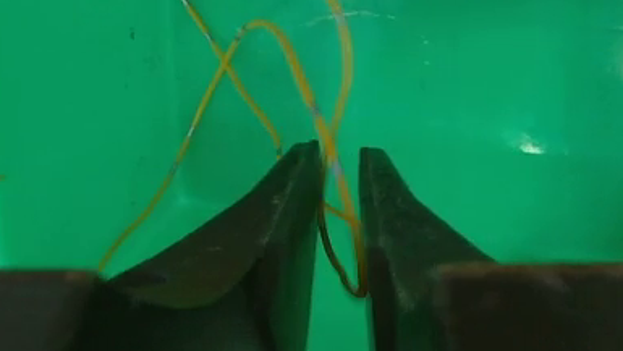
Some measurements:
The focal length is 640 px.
Q: Would nudging the camera leftward bring the green plastic bin seen at (604, 60) closer to the middle of the view?
A: no
Q: Would panning the wrist camera slightly right bring the green plastic bin seen at (604, 60) nearer the image centre?
A: yes
